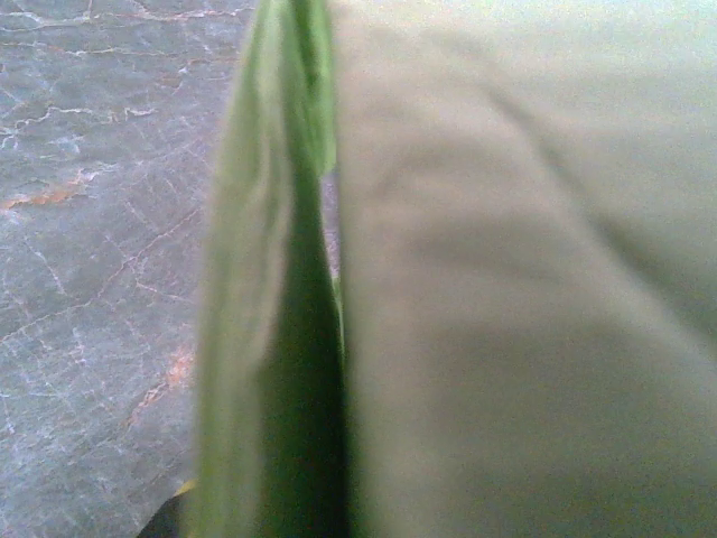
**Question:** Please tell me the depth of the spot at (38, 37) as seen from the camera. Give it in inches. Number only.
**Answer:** 8.9

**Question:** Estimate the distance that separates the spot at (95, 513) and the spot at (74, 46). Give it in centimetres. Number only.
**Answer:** 22.9

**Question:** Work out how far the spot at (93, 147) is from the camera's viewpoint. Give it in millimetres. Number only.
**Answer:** 220

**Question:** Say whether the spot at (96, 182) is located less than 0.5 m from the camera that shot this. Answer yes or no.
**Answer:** Yes

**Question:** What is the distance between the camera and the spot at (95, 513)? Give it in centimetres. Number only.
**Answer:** 17.0

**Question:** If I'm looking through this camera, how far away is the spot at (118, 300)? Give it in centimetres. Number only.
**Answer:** 20.0

